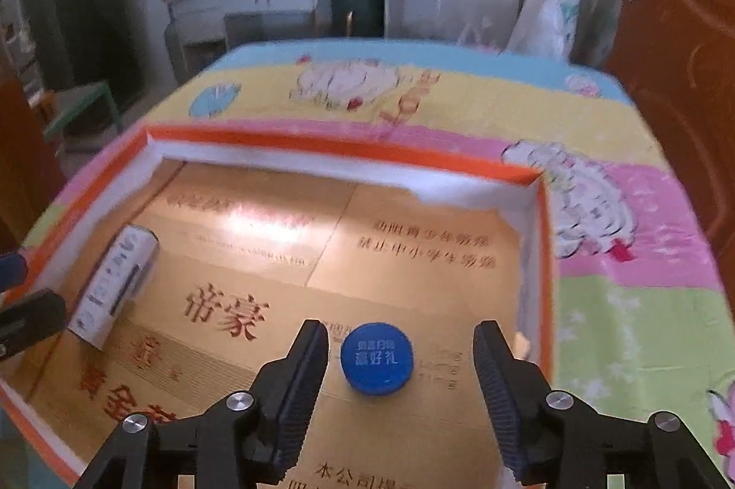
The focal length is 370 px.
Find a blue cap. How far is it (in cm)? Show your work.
Pixel: (375, 354)
Opposite edges: (340, 359), (412, 359)
Size in the image = 412 - 340 = 72 px
Actual size ≈ 2.9 cm
Depth = focal length × actual size / size in the image = 370 × 2.9 / 72 = 14.9 cm
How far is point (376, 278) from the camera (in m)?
0.184
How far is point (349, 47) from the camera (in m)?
0.431
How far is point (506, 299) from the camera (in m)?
0.174
